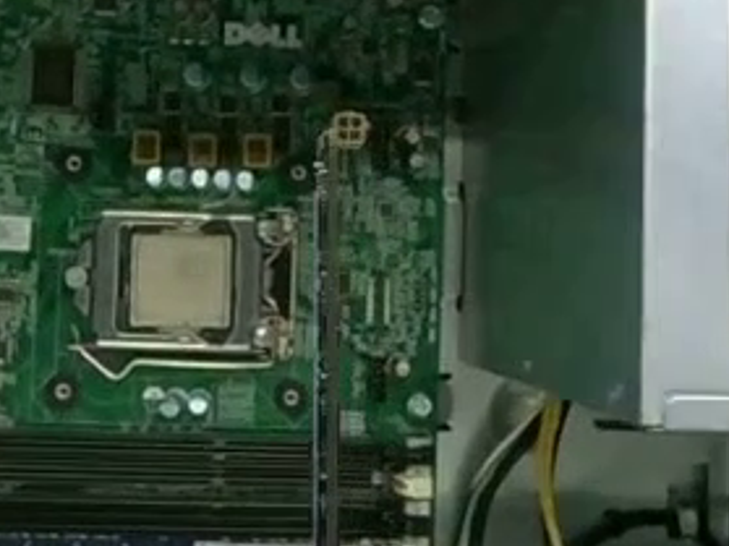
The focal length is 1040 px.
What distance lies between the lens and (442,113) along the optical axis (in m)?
0.358

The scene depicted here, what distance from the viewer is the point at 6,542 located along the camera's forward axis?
31.5 cm

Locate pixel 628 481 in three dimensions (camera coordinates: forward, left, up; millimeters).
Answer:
(377, -91, -72)

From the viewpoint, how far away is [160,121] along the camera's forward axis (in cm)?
34.1

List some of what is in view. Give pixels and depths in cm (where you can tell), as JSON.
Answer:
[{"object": "square silver socket", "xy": [176, 283], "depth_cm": 33.6}, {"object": "slot rails", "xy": [121, 476], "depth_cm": 33.4}, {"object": "stick", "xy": [320, 351]}]

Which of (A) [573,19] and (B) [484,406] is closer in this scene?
(A) [573,19]

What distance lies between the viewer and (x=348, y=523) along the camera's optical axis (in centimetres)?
34.3

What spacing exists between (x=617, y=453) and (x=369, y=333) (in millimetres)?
100

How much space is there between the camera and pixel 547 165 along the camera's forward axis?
279 millimetres

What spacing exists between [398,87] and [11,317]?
151 millimetres

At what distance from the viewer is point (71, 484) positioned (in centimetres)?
33.3

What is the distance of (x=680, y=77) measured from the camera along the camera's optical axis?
21.9 centimetres

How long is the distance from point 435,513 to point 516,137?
0.432ft

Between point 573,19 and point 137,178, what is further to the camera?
point 137,178

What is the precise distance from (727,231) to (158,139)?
7.25 inches

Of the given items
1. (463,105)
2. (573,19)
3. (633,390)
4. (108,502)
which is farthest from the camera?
(463,105)

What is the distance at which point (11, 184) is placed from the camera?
1.092ft

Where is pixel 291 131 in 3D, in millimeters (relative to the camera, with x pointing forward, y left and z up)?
(348, 25, 48)
